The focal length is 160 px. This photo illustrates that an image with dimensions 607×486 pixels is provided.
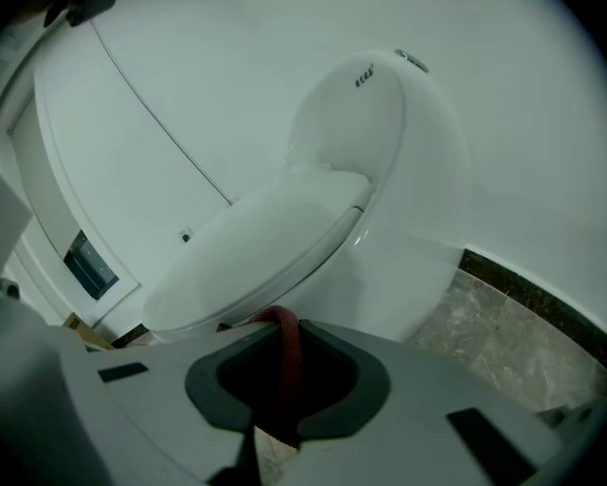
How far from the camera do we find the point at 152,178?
0.626 meters

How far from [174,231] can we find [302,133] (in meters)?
0.905

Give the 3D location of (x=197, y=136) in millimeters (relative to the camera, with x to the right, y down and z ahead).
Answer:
(-554, -564, 643)

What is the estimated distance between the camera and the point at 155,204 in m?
0.681

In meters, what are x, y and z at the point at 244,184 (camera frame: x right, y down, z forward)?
(-0.332, -0.336, 0.836)

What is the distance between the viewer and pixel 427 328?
0.365m

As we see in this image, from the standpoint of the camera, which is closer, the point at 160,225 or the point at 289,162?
the point at 289,162

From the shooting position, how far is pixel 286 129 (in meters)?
0.793

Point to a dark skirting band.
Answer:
[543,300]

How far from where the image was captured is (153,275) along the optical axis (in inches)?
31.54

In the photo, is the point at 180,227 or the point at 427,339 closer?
the point at 427,339

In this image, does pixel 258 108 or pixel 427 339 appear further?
pixel 258 108

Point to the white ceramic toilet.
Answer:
(380,185)

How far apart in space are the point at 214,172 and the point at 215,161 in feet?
0.208

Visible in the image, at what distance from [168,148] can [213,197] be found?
1.244 feet

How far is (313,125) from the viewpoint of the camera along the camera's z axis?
0.953 ft

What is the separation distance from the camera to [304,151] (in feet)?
1.157

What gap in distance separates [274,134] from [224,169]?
33.9 centimetres

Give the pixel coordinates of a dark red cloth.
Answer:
(287, 364)

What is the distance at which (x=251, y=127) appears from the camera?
2.381 feet
